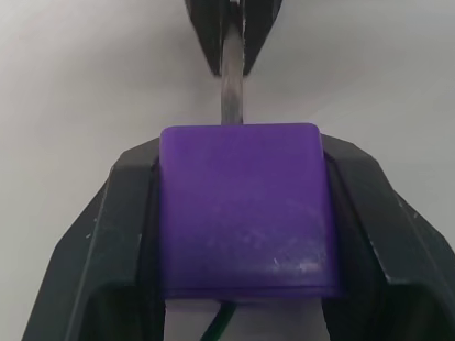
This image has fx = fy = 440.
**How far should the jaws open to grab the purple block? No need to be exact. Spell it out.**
three centimetres

